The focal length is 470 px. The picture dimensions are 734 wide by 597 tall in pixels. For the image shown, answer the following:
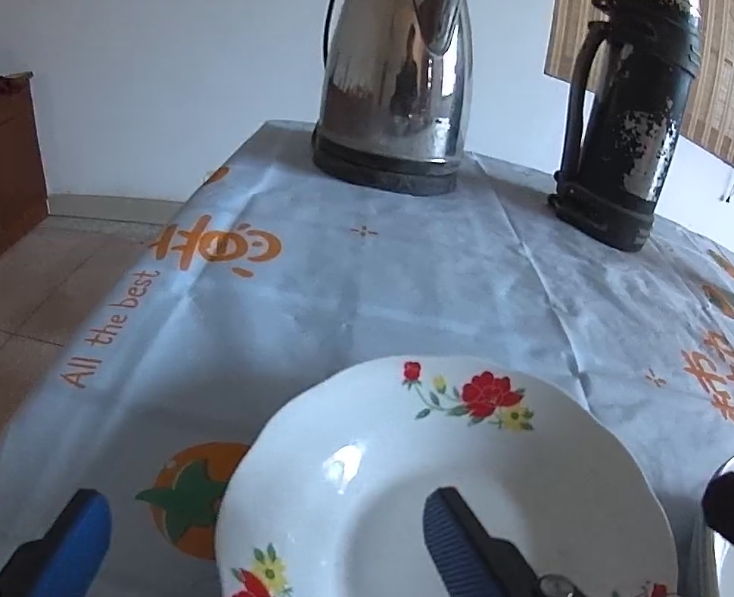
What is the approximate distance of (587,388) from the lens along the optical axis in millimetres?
255

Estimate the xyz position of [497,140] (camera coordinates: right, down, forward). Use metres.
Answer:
(0.520, -0.609, 1.669)

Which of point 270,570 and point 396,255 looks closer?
point 270,570

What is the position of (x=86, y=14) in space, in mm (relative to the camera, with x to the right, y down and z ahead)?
(-1041, -1248, 1396)

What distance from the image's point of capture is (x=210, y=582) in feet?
0.417

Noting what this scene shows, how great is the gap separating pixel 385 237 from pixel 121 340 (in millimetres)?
212

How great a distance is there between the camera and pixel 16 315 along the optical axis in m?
1.300

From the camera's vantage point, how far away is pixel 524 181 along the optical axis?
574mm

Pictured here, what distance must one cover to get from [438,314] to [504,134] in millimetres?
1596

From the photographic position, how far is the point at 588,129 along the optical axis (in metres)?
0.455

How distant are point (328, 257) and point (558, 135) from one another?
65.34 inches

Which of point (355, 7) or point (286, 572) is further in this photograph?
point (355, 7)

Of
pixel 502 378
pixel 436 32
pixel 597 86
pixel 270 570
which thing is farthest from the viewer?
pixel 597 86

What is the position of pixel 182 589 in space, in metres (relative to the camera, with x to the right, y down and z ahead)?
(-0.058, 0.096, 0.122)

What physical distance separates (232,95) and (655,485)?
1.802 metres

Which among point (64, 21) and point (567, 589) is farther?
point (64, 21)

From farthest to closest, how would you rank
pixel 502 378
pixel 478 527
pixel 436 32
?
pixel 436 32
pixel 502 378
pixel 478 527

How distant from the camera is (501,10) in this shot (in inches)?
54.70

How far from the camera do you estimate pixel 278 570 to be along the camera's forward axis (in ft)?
0.393

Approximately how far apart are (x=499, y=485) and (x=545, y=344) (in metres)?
0.127

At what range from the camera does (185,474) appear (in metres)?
0.160

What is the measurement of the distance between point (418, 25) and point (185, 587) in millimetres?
436

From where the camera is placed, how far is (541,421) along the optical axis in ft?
0.631
